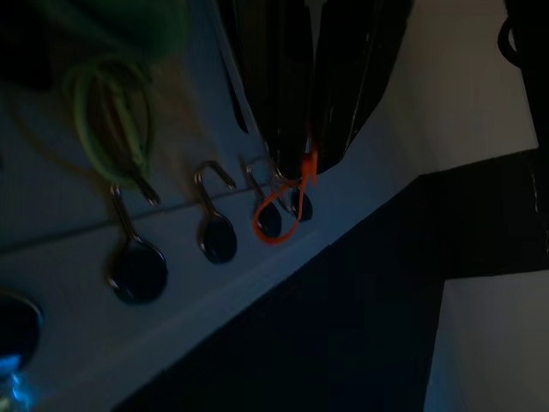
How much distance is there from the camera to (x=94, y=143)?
103 mm

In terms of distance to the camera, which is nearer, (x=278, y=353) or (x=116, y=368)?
(x=116, y=368)

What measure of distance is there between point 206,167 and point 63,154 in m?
0.065

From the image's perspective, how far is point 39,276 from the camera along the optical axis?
0.313 ft

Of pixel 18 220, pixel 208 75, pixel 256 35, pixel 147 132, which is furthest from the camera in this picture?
pixel 208 75

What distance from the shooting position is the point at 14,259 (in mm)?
91

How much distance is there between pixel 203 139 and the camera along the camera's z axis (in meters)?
0.164

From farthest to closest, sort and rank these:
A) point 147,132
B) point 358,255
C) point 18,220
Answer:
point 358,255
point 147,132
point 18,220

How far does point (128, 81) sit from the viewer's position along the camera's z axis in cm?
11.8

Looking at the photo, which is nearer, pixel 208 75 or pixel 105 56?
pixel 105 56

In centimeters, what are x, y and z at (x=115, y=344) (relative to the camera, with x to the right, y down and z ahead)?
(-5.2, 4.4, 11.0)

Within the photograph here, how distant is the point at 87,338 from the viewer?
0.103m

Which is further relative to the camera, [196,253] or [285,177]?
[196,253]

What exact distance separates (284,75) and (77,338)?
0.096 metres

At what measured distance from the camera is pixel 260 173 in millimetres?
197

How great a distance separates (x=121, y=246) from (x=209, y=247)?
1.59 inches

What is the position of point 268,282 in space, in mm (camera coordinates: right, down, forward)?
(-3, 39, 185)

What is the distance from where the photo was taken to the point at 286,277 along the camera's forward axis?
20.2 cm

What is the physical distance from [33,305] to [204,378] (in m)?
0.073

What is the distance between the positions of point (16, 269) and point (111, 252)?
0.091ft

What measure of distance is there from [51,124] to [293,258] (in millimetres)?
146

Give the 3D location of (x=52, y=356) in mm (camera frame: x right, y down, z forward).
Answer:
(-62, 41, 95)

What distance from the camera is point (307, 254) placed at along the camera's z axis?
0.228m
